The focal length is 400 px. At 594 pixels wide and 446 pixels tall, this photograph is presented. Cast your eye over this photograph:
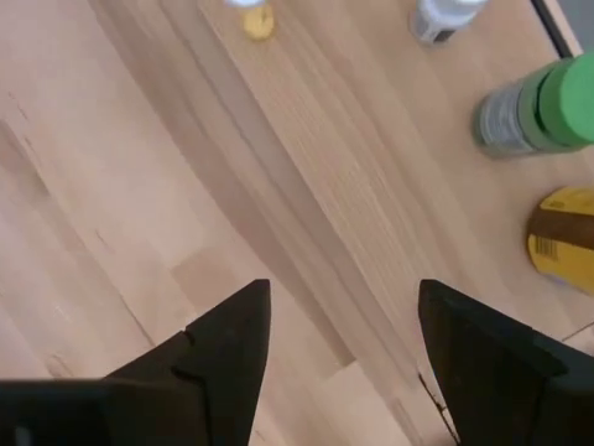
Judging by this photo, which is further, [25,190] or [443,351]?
[25,190]

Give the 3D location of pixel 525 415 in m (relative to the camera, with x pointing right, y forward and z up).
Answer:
(0.036, 0.061, -0.030)

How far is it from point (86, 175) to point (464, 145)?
0.978 ft

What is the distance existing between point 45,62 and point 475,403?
0.381 metres

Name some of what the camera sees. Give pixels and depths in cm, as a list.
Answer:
- green-capped bottle [562,105]: 18.6 cm

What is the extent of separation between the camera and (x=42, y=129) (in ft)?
1.087

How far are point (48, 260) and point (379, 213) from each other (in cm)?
27.6

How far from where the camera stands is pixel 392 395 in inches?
13.70

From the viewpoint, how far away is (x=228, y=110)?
0.326 m

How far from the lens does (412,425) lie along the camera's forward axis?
35.0cm

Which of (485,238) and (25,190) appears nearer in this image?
(485,238)

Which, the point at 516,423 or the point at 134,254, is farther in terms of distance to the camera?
the point at 134,254

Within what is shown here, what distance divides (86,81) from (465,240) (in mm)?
322

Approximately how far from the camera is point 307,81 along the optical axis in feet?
0.921

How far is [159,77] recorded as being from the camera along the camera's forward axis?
1.066 ft

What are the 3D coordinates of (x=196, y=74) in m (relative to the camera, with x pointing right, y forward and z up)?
(-0.080, 0.324, 0.118)

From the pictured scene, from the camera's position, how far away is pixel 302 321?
0.343m

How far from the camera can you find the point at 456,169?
0.284 metres
